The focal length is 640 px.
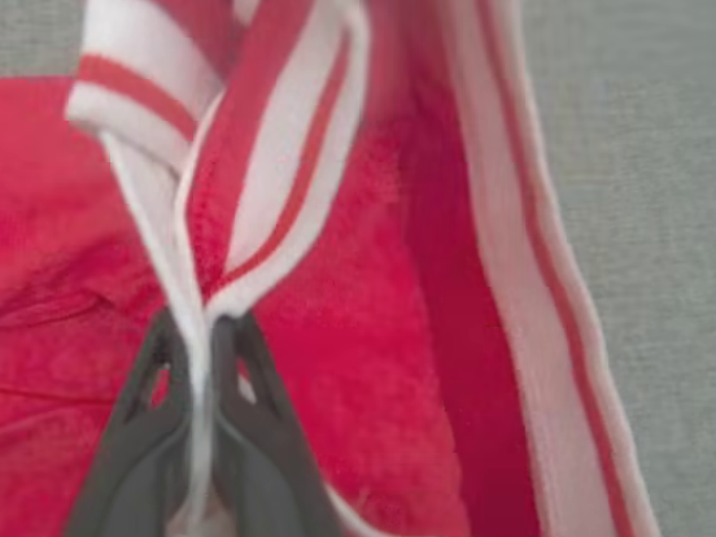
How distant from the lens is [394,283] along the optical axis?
0.178m

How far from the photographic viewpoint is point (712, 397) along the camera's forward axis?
0.651ft

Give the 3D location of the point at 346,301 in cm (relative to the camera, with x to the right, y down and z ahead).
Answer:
(-0.3, 0.9, 17.1)

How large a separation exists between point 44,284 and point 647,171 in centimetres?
17.0

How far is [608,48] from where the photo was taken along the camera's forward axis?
20.7 centimetres

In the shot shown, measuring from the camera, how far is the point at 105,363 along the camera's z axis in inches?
6.19

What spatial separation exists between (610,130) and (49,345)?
0.167m

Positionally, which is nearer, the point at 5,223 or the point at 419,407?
the point at 5,223

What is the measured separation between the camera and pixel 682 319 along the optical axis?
19.9cm

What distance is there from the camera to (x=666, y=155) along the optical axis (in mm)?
205

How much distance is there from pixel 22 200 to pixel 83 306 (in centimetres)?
3.2

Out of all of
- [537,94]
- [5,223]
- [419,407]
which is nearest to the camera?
[5,223]

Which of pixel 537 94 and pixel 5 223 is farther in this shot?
pixel 537 94

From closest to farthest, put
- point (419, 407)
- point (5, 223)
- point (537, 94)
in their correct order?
point (5, 223) < point (419, 407) < point (537, 94)

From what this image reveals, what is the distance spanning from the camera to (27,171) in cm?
15.2

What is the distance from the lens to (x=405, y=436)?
6.67 inches

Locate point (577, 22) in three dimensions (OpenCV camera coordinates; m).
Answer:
(0.062, -0.072, 0.206)

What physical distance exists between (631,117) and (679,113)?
0.58 inches

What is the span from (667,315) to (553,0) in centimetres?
9.6

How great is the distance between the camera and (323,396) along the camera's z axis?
6.39 inches

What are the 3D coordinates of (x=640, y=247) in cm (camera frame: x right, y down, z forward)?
(7.5, -0.6, 19.9)

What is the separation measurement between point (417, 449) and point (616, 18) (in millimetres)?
139
